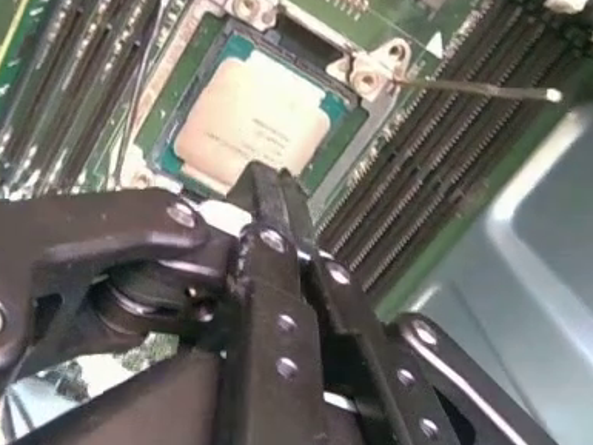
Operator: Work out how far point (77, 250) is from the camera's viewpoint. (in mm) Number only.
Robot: 87
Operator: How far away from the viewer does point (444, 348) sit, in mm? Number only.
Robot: 119
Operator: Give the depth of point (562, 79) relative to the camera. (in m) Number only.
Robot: 0.222
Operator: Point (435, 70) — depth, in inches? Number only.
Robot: 8.5
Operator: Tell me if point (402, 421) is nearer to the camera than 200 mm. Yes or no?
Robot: yes
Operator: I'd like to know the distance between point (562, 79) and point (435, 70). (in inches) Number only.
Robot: 1.8
